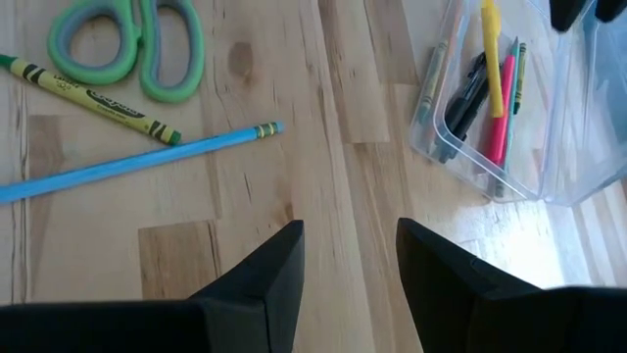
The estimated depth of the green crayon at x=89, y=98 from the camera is 0.163 m.
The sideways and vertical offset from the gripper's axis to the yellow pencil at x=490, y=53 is 0.146 m to the right and 0.060 m up.
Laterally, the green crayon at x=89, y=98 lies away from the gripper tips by 0.130 m to the left.
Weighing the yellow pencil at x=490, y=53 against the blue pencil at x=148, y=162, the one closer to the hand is the blue pencil.
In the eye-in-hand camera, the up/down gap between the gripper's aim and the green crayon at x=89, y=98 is 0.036 m up.
